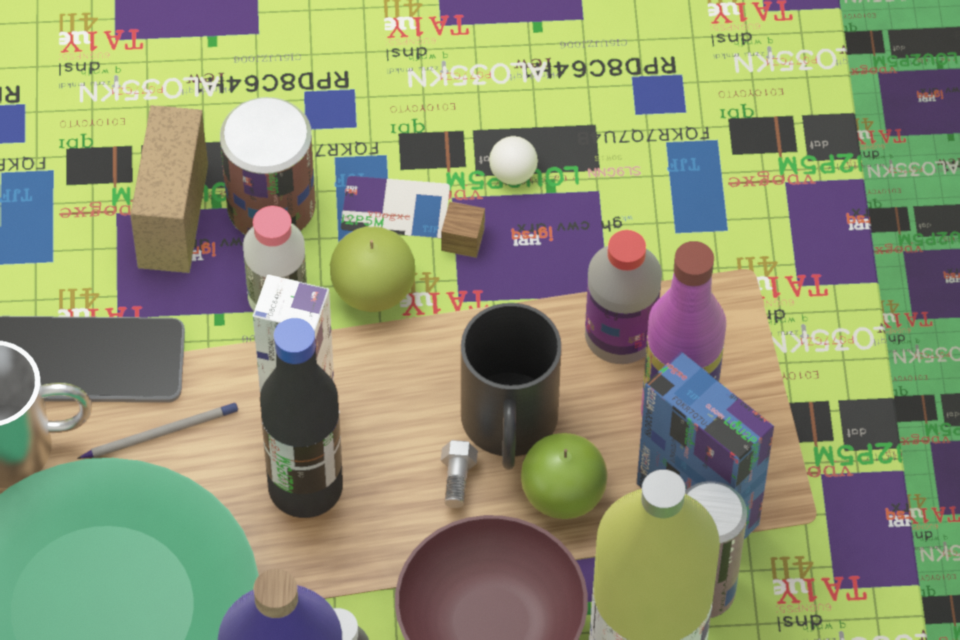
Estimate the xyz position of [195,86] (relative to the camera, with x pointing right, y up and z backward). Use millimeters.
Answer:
(-242, 198, -3070)

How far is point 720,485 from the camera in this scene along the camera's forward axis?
2720 mm

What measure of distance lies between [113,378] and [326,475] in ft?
0.71

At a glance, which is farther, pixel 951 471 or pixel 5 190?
pixel 951 471

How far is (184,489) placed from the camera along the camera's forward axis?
2.85 meters

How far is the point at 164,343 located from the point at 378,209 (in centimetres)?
21.9

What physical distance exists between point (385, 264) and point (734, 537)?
393 millimetres

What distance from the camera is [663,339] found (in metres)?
2.77

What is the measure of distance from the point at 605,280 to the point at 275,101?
31.3cm

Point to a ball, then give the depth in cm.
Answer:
[513, 160], 298.9 cm

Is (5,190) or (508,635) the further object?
(5,190)

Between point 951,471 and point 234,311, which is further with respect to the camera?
point 951,471

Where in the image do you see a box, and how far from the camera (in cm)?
[704, 434], 271.6 cm

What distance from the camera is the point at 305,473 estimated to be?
2.79 metres

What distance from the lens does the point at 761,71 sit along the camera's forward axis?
3.08m

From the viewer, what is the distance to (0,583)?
2.81 metres

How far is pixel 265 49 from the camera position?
10.140ft

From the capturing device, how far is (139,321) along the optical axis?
293.7 cm

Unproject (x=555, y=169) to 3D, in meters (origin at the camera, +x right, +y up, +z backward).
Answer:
(0.063, 0.126, -3.028)
